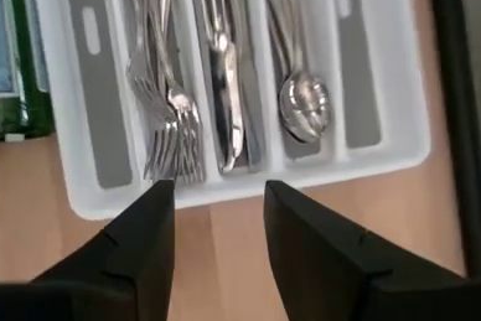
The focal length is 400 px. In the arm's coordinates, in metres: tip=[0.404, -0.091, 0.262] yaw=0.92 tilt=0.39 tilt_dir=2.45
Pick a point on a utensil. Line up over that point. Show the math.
Utensil: at (303, 103)
Spot straight below the gripper: (192, 163)
Error right in the image: about 0.096 m
Error up in the image: about 0.053 m
Image right, in the arm's axes = (cos(yaw), sin(yaw)) = (cos(0.92), sin(0.92)) = (0.606, 0.796)
Image up, in the arm's axes = (-sin(yaw), cos(yaw)) = (-0.796, 0.606)
Move = error right * image right + error up * image up = 0.096 * (0.606, 0.796) + 0.053 * (-0.796, 0.606) = (0.016, 0.109) m
Target = tip + move = (0.404, -0.091) + (0.016, 0.109) = (0.420, 0.018) m
Distance to move = sqrt(0.016^2 + 0.109^2) = 0.110 m
Lined up before moving (within 0.02 m)? 0.110 >= 0.02, so no
